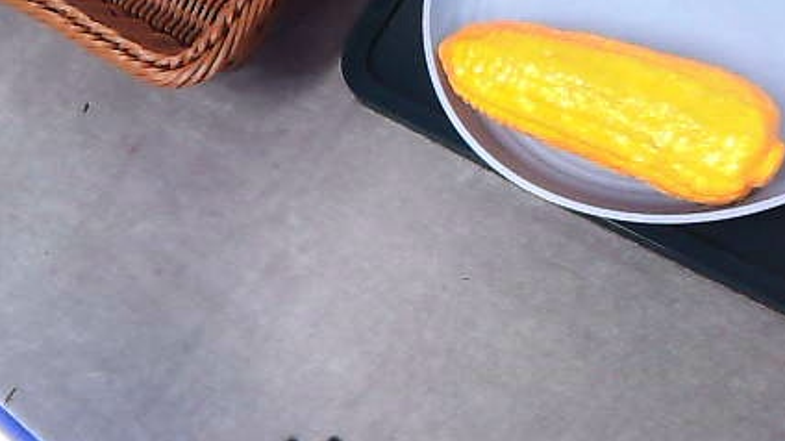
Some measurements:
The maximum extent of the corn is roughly 13.9 centimeters.
